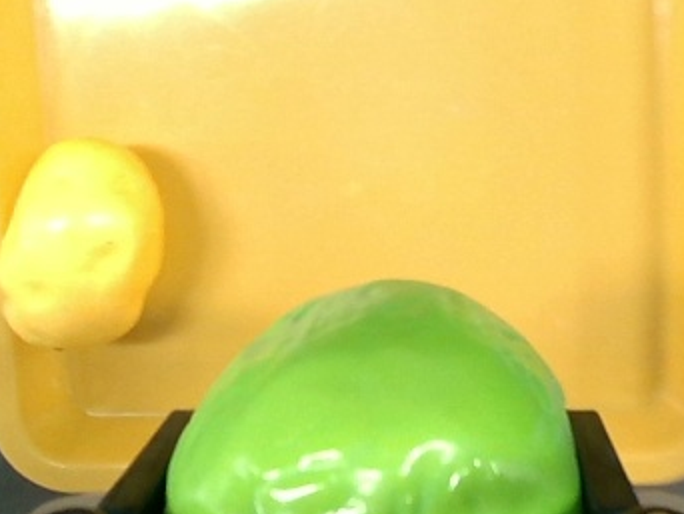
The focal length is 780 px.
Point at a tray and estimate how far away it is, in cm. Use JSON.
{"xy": [417, 115], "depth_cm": 34.7}
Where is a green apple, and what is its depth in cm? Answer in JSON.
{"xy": [371, 467], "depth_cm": 11.0}
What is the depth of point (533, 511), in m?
0.116
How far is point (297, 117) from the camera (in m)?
0.348
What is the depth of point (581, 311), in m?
0.353
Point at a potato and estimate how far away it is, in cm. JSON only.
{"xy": [79, 241], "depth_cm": 29.5}
